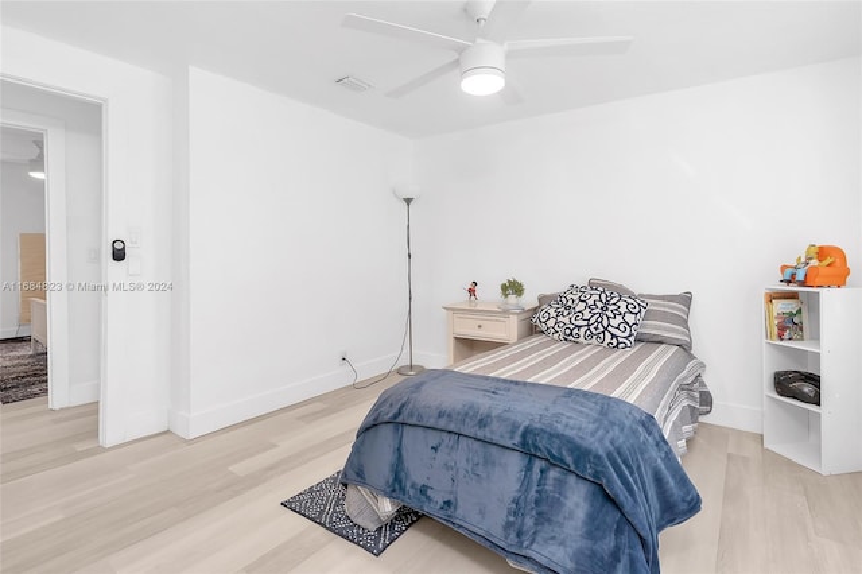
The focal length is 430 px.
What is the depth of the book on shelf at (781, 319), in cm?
252.3
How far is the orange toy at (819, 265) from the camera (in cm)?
234.4
